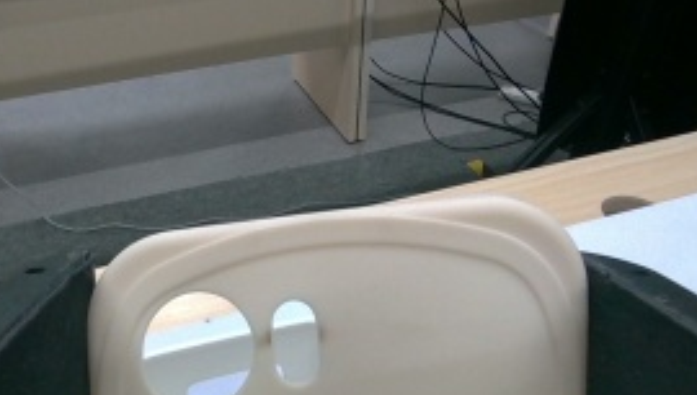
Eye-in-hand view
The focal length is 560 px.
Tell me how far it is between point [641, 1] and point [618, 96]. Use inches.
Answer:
8.4
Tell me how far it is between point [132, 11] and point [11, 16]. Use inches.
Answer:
11.5
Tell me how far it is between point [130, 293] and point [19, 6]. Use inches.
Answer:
60.0
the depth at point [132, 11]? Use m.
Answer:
1.427
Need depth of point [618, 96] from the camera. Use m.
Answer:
1.395
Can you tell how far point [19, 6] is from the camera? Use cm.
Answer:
130.9
